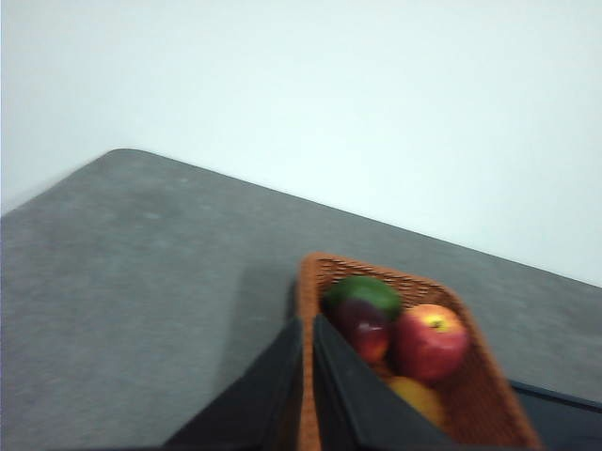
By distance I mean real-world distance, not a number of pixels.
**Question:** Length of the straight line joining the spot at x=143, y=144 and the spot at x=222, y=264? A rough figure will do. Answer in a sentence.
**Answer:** It comes to 13 inches.

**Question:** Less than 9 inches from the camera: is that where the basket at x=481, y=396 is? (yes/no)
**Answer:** No

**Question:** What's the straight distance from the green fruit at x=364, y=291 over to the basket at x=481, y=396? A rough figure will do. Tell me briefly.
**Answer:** approx 6 inches

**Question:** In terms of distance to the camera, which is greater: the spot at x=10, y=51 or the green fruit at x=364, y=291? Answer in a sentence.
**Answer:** It's the spot at x=10, y=51.

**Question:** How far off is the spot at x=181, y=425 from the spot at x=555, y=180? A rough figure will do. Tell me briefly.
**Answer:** Just about 29 inches.

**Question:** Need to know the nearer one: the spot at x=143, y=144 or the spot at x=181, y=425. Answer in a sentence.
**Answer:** That's the spot at x=181, y=425.

